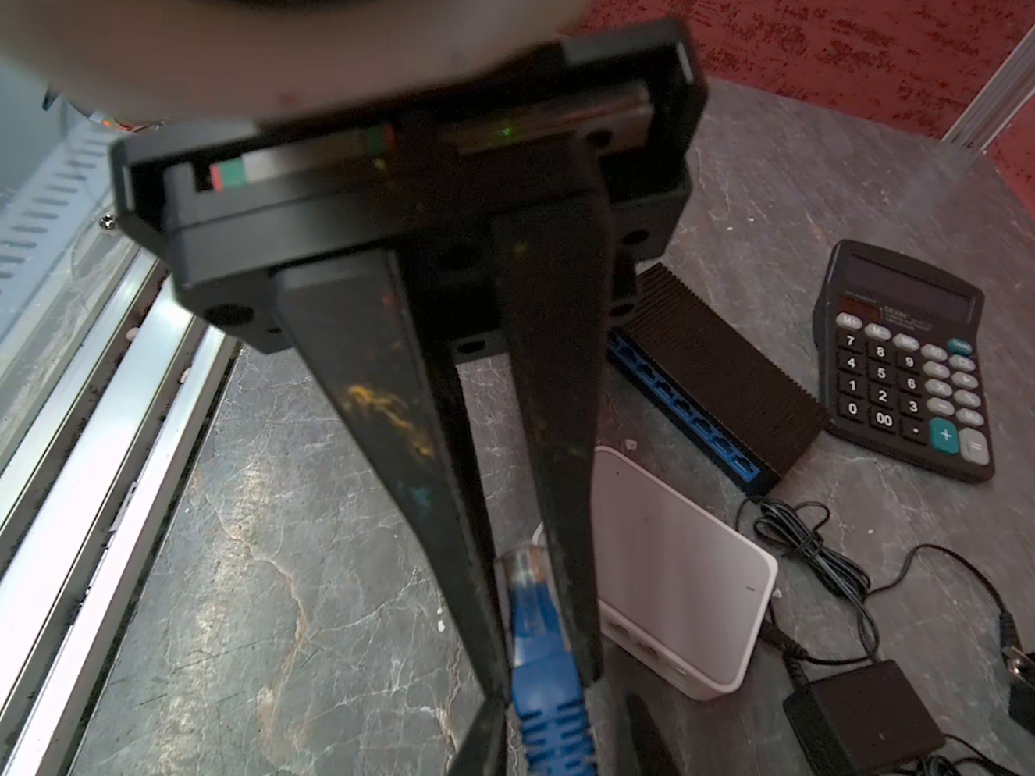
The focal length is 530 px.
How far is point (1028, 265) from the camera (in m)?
0.520
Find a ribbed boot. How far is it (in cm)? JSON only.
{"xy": [554, 756], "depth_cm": 8.9}
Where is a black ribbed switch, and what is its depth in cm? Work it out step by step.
Pixel: (727, 383)
Edge pixels: (671, 422), (745, 338)
Span in pixels = √((745 - 671)² + (422 - 338)²) = 112 px
Actual span ≈ 7.0 cm
Distance from the camera = focal length × actual span / span in pixels = 530 × 7.0 / 112 = 33.1 cm
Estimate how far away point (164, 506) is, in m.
0.231
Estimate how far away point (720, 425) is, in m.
0.287
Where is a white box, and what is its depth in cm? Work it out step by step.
Pixel: (679, 568)
Edge pixels: (616, 643), (706, 510)
Span in pixels = √((706 - 616)² + (643 - 510)²) = 161 px
Actual span ≈ 7.4 cm
Distance from the camera = focal length × actual span / span in pixels = 530 × 7.4 / 161 = 24.4 cm
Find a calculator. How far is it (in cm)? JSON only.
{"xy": [907, 357], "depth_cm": 35.7}
